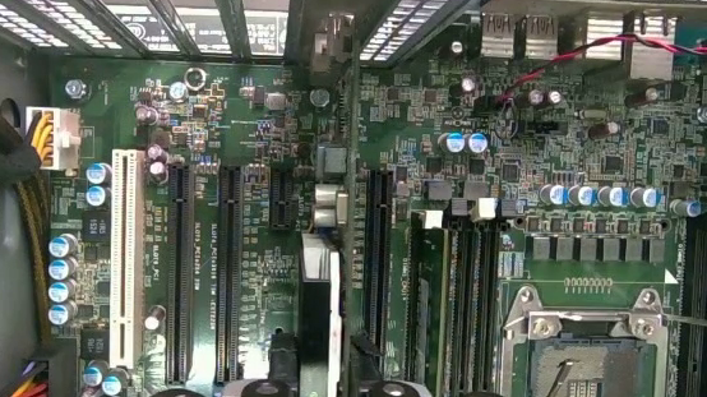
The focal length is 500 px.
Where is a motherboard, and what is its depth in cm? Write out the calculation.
Position in the image: (470, 222)
Edge pixels: (50, 271), (684, 271)
Apparent size = 684 - 50 = 634 px
Physical size ~ 27.1 cm
Depth = focal length * physical size / apparent size = 500 * 27.1 / 634 = 21.4 cm
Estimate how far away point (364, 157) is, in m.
0.21
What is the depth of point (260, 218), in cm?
21.0
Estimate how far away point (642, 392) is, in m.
0.22
